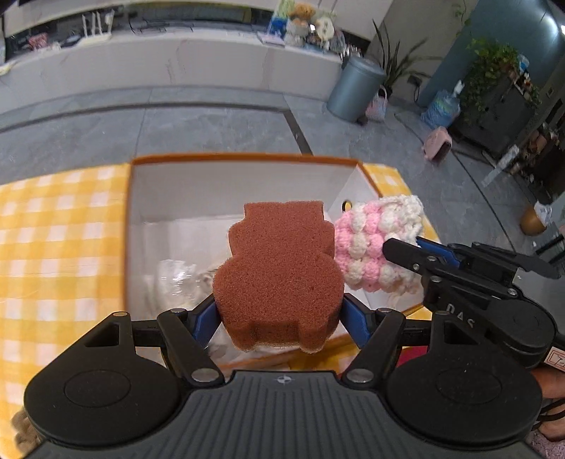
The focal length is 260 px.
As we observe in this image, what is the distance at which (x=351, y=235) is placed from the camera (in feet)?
0.719

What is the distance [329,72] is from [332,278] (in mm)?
1663

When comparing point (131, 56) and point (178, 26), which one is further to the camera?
point (178, 26)

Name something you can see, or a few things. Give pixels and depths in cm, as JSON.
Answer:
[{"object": "brown bear-shaped sponge", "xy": [279, 272], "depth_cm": 12.5}, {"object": "yellow checked tablecloth", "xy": [60, 226], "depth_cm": 26.4}, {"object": "open box", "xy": [244, 161], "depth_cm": 28.0}]

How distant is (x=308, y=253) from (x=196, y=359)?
0.268 ft

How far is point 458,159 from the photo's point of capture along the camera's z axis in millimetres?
1880

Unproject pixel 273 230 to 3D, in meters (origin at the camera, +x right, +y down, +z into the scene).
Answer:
(-0.006, -0.003, 0.145)

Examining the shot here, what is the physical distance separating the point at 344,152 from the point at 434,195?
60.8 cm

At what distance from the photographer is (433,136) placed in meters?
1.548

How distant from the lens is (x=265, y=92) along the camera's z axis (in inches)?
55.97

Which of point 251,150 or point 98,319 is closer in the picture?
point 98,319

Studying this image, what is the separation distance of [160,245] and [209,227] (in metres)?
0.070

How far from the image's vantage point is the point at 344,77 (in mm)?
1329

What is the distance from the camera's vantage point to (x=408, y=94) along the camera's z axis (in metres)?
1.925

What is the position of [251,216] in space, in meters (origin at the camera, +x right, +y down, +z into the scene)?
(-0.019, -0.011, 0.155)

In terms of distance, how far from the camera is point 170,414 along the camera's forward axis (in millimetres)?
47

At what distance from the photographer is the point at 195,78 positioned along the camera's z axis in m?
1.230

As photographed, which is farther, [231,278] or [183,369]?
[231,278]
